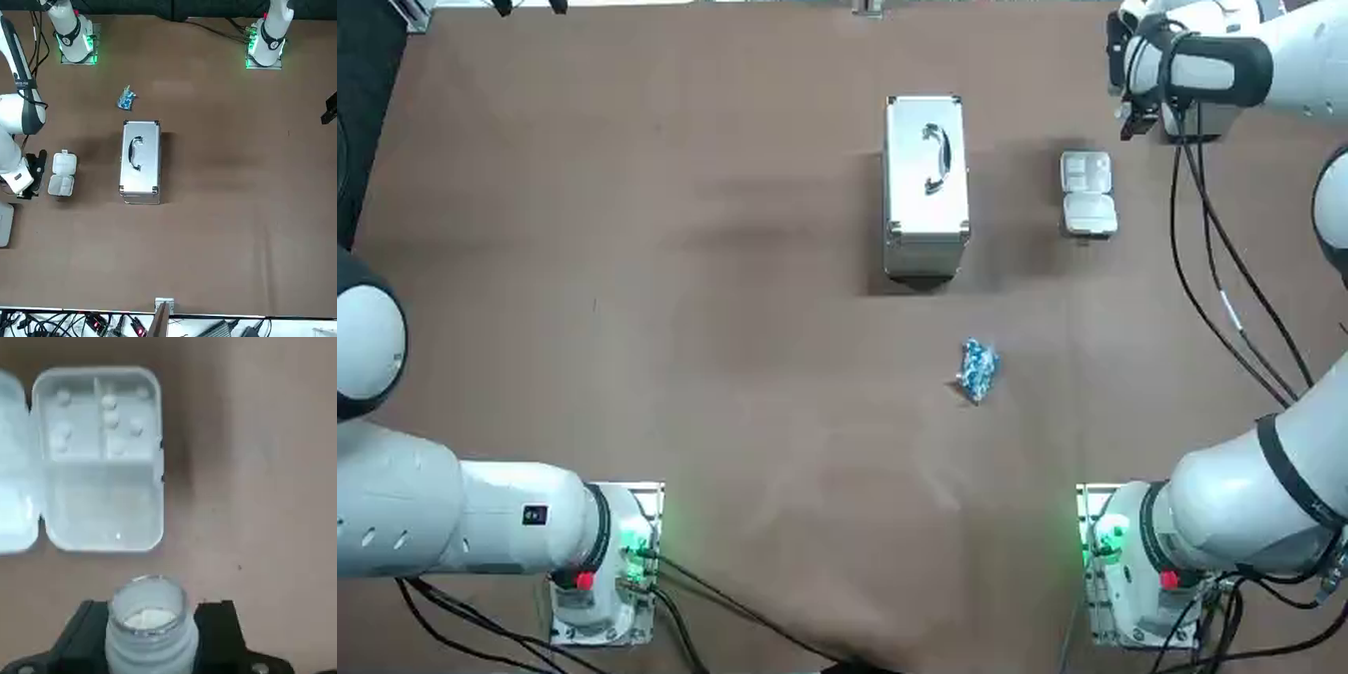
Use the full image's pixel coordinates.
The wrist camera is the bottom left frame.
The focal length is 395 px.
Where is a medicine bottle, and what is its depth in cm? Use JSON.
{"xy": [149, 665], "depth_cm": 11.0}
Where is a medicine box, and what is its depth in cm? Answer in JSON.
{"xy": [98, 508], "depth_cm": 24.2}
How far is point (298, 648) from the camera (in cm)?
29.7
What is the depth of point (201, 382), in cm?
24.2
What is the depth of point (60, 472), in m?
0.238
